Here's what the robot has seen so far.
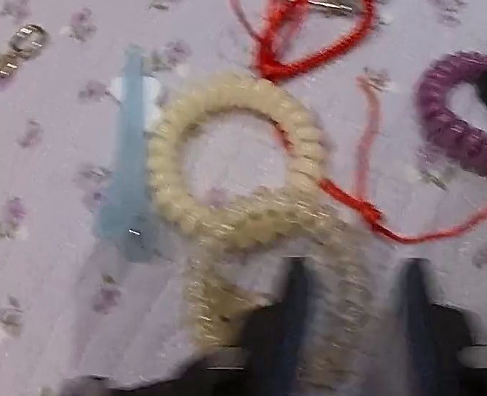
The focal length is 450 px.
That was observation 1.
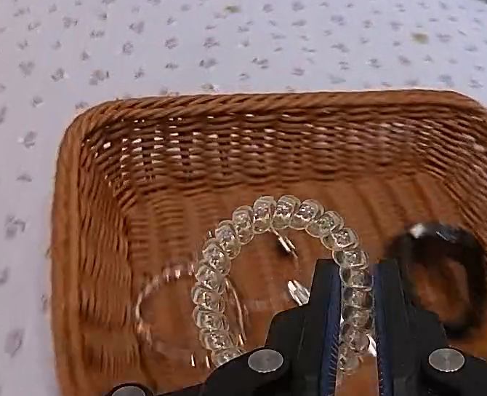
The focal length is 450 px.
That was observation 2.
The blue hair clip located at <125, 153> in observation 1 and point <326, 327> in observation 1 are 8cm apart.
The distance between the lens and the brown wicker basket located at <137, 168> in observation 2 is 27cm.
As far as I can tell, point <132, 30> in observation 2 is 40cm from the camera.
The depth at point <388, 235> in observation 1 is 13cm.
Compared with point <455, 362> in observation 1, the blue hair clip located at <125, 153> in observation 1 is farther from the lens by 7cm.
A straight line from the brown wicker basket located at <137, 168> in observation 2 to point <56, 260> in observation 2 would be 10cm long.
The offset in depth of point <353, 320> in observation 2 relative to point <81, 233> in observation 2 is -9cm.
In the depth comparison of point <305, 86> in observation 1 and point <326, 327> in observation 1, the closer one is point <326, 327> in observation 1.
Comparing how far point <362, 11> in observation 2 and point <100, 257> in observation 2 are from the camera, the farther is point <362, 11> in observation 2.
